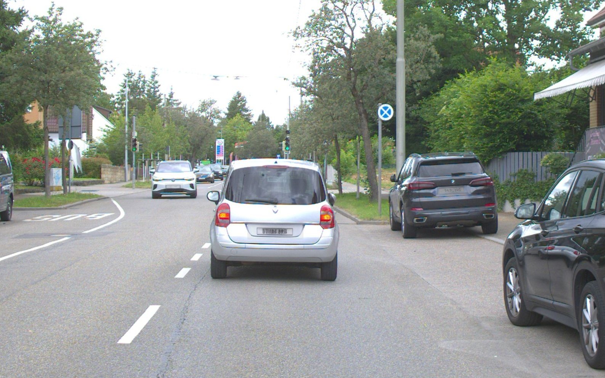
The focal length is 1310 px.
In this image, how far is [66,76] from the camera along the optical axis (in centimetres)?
4713

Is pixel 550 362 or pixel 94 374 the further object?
pixel 550 362

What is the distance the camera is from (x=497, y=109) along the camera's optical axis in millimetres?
36216

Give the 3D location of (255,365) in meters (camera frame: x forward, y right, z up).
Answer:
(9.79, -0.35, -1.31)

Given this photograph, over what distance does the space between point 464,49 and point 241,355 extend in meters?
42.3

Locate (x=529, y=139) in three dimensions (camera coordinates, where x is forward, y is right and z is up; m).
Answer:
(36.24, 6.31, 1.38)

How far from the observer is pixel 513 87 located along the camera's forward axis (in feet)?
120

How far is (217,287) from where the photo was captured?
1561 centimetres

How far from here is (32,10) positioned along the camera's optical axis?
5910cm

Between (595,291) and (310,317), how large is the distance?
3.53m

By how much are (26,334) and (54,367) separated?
1.91 metres

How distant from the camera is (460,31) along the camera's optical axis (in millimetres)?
45338

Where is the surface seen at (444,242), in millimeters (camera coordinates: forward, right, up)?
(24874, 2698, -1015)

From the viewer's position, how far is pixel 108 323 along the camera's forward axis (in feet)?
40.2

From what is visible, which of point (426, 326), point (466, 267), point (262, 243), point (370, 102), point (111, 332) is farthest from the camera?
point (370, 102)

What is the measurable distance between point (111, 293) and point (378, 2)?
2822cm

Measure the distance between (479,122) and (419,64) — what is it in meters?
5.23

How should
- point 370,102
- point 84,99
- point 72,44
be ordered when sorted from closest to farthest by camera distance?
point 370,102, point 72,44, point 84,99

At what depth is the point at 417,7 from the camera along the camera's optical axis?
48.2 m

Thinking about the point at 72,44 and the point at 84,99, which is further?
the point at 84,99

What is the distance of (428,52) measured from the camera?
43459 millimetres

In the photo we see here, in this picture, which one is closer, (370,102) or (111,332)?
(111,332)

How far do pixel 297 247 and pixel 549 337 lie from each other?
4849 millimetres
